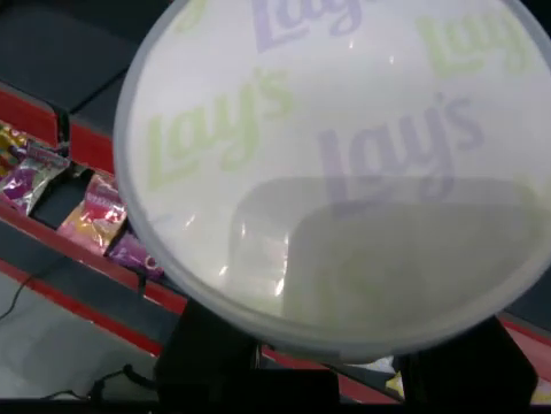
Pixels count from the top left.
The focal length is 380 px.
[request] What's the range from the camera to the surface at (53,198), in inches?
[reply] 33.0 in.
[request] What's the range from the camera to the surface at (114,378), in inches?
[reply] 42.6 in.
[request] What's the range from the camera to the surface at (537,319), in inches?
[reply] 12.7 in.
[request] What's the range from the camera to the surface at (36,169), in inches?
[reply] 33.1 in.
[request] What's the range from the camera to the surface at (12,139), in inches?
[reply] 35.1 in.
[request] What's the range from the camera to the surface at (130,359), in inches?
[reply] 44.8 in.
